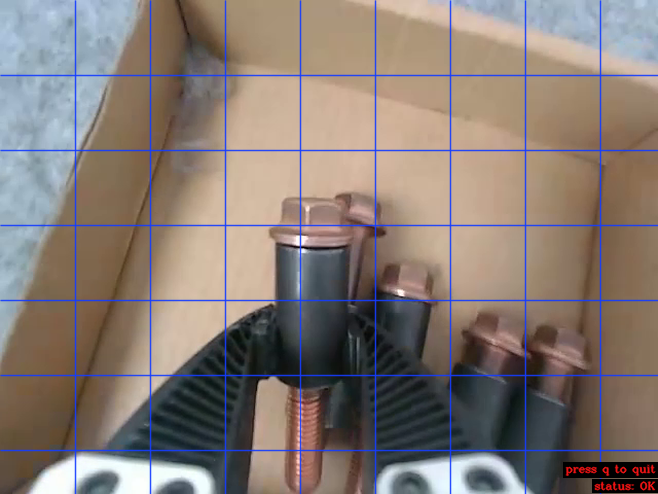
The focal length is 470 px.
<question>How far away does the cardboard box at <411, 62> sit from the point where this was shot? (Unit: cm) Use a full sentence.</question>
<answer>The scene depth at the cardboard box at <411, 62> is 16.6cm.</answer>
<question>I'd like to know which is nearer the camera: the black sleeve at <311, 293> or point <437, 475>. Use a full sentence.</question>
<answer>For the black sleeve at <311, 293> versus point <437, 475>, closer to the camera is point <437, 475>.</answer>
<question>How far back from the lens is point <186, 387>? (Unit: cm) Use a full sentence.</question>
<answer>The distance between the lens and point <186, 387> is 9.4cm.</answer>
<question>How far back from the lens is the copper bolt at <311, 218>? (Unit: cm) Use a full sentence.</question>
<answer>The estimated depth of the copper bolt at <311, 218> from the camera is 11.5cm.</answer>
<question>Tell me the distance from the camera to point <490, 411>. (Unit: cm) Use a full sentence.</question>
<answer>In camera coordinates, point <490, 411> has a depth of 15.0cm.</answer>
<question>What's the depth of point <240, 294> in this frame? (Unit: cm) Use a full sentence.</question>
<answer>Relative to the camera, point <240, 294> sits at a depth of 17.4cm.</answer>
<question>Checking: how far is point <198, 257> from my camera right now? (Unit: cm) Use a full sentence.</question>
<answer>The scene depth at point <198, 257> is 17.7cm.</answer>
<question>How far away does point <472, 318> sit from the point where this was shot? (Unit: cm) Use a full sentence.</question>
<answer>In camera coordinates, point <472, 318> has a depth of 17.6cm.</answer>
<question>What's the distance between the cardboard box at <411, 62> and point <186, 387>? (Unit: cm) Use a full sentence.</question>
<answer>The straight-line distance between the cardboard box at <411, 62> and point <186, 387> is 13.2cm.</answer>
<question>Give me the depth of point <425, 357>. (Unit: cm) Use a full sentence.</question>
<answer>Point <425, 357> is at a depth of 17.1cm.</answer>
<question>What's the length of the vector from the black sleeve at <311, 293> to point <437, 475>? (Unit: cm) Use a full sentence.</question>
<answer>The black sleeve at <311, 293> and point <437, 475> sit about 5.2cm from each other.</answer>
